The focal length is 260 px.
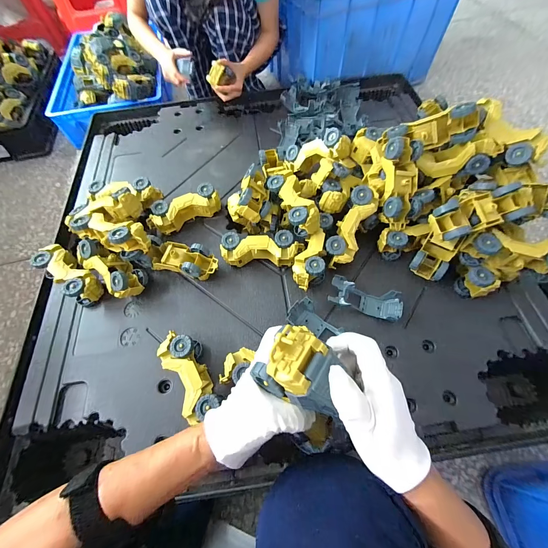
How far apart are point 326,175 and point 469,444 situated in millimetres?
526

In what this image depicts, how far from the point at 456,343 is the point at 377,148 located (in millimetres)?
419

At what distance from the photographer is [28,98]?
0.96 m

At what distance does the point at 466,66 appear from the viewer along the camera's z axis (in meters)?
1.06

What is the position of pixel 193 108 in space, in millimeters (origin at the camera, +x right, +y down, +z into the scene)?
(-261, -534, 846)

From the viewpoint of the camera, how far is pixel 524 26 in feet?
3.77

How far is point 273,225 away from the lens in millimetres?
605

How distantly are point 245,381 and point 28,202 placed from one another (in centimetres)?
107.0

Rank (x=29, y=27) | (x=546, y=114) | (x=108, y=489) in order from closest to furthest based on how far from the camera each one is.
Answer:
1. (x=108, y=489)
2. (x=546, y=114)
3. (x=29, y=27)

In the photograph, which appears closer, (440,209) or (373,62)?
(440,209)

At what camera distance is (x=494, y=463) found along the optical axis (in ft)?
1.60

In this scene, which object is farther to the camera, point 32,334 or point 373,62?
point 373,62

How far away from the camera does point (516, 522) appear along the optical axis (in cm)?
41.9

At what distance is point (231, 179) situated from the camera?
2.283ft

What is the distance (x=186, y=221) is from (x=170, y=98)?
78.7 centimetres

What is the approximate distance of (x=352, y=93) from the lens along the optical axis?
812 millimetres

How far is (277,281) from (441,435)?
0.39 meters

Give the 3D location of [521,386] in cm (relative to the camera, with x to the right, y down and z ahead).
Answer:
(50.4, 22.9, 53.2)

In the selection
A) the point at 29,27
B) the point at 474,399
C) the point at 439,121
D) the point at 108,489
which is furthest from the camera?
the point at 29,27

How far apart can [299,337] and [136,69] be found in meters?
1.11

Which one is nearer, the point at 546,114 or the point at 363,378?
the point at 363,378

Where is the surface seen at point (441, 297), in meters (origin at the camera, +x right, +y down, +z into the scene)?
(0.336, 0.047, 0.524)

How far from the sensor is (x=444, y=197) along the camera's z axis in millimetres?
543
